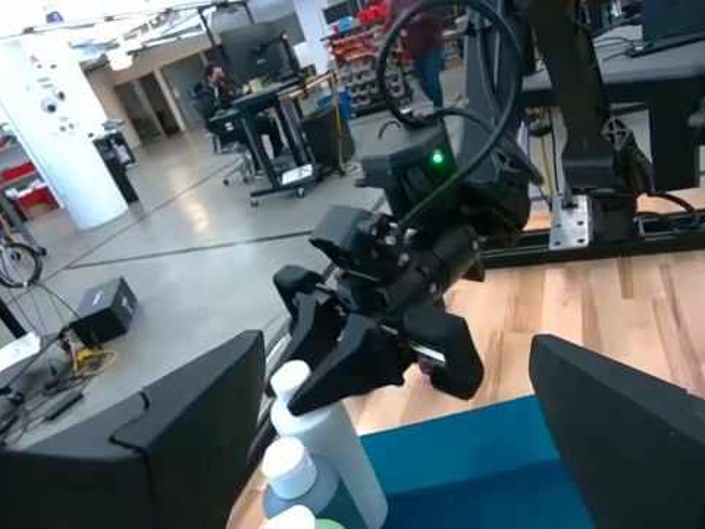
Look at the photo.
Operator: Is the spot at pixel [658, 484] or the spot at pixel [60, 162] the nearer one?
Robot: the spot at pixel [658, 484]
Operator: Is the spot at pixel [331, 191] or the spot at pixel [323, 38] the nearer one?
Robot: the spot at pixel [331, 191]
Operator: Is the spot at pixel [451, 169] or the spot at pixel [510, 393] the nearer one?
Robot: the spot at pixel [451, 169]
